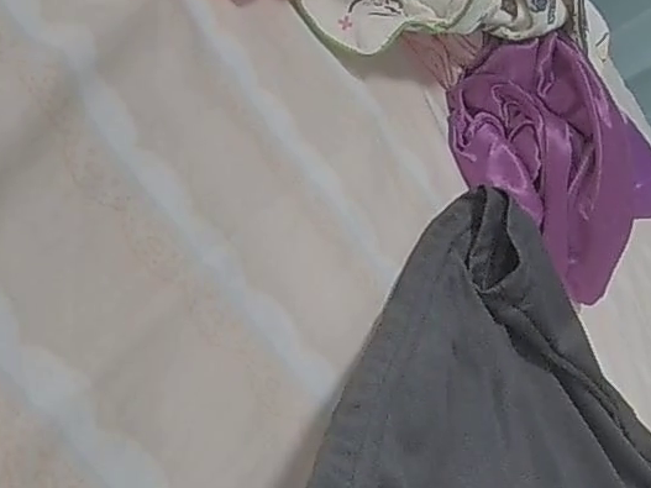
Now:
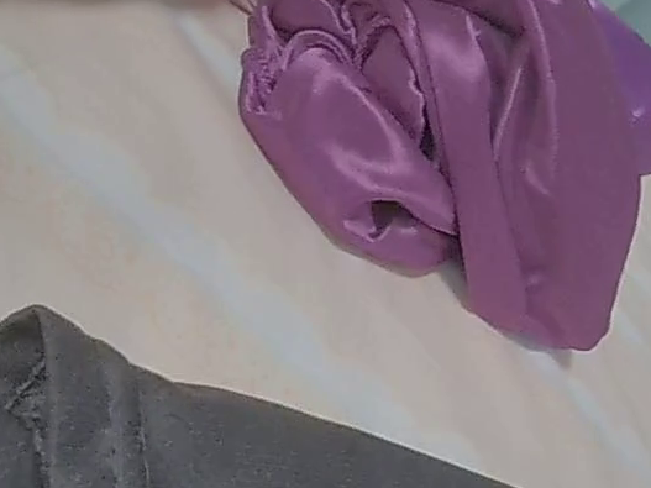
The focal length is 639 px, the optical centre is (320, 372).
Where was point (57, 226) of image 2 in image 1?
[408, 192]
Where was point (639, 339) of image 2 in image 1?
[616, 315]
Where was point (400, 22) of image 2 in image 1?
[536, 122]
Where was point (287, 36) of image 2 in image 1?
[472, 112]
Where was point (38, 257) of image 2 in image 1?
[406, 203]
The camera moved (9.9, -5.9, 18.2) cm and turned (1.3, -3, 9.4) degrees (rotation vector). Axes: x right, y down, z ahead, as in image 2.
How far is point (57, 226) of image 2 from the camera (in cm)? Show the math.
In image 1: (408, 192)
Lens distortion: too large to triangulate
Estimated depth ≈ 12.4 cm
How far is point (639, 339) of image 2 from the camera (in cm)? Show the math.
In image 1: (616, 315)
Lens distortion: too large to triangulate
Estimated depth ≈ 29.3 cm
